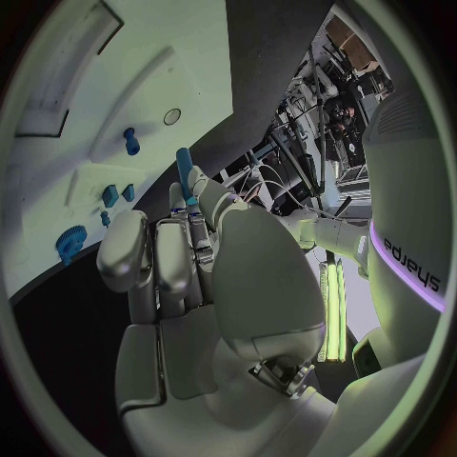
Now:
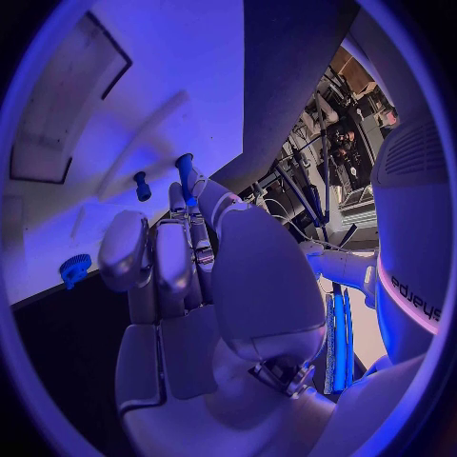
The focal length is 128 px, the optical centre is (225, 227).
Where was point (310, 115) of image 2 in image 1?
[309, 87]
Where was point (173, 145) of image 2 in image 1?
[162, 100]
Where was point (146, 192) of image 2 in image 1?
[134, 145]
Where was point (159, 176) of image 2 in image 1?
[149, 133]
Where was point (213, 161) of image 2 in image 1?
[203, 120]
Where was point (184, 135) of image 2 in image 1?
[172, 90]
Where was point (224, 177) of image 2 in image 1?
[215, 139]
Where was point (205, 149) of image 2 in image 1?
[193, 105]
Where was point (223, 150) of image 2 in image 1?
[212, 109]
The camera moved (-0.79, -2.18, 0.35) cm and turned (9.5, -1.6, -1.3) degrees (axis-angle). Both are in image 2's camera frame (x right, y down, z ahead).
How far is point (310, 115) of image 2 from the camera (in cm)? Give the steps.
In image 1: (309, 87)
Lens distortion: too large to triangulate
Estimated depth ≈ 162.9 cm
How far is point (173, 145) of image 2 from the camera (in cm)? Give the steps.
In image 1: (162, 100)
Lens distortion: too large to triangulate
Estimated depth ≈ 10.7 cm
